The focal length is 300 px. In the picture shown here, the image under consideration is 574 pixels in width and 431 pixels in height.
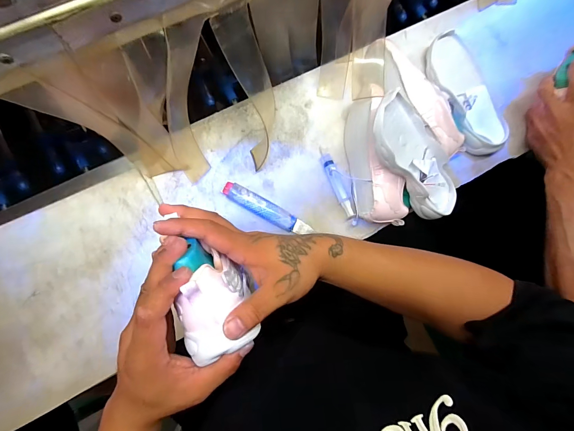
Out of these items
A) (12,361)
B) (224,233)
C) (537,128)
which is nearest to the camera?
(224,233)

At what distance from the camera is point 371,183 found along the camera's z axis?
44.1 centimetres

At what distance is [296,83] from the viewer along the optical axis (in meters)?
0.516

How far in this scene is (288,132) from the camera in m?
0.505

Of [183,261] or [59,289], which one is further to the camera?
[59,289]

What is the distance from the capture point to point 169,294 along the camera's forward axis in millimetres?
244

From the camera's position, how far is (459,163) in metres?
0.521

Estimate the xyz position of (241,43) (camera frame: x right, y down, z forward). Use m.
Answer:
(-0.056, -0.211, 0.370)

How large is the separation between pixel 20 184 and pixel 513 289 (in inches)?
28.65

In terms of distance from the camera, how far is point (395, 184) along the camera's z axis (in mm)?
442

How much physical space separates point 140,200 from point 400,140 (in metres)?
0.399

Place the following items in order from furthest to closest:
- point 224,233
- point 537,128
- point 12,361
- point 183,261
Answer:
point 537,128
point 12,361
point 224,233
point 183,261

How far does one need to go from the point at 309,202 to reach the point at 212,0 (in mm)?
293

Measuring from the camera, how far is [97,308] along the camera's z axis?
0.445 m

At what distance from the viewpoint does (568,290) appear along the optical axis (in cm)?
40.7

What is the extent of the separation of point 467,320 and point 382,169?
0.732ft

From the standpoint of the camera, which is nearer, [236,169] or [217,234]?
[217,234]

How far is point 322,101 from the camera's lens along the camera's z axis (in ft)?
1.687

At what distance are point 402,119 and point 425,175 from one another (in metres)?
0.093

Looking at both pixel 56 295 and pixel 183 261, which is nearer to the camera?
pixel 183 261

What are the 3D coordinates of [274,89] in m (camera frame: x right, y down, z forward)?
(-0.021, -0.214, 0.512)

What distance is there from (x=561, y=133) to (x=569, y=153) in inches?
1.27

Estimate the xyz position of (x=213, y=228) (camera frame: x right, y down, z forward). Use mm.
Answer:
(-71, 12, 291)
